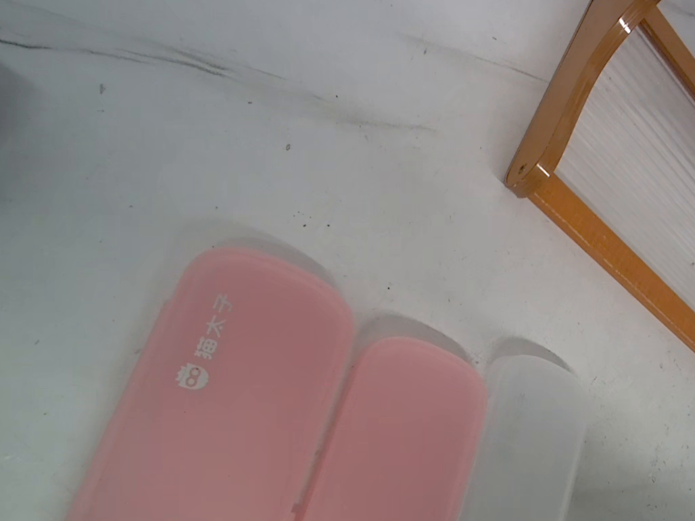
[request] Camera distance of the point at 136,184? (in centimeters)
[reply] about 22.5 centimeters
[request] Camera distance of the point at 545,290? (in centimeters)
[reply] about 27.4 centimeters
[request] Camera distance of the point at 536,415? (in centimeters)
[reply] about 25.9 centimeters
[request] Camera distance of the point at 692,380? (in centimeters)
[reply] about 30.2 centimeters
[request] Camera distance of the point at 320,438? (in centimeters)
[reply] about 22.6 centimeters
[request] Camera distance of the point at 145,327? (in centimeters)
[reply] about 21.6 centimeters
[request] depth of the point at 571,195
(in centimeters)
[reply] about 26.8 centimeters
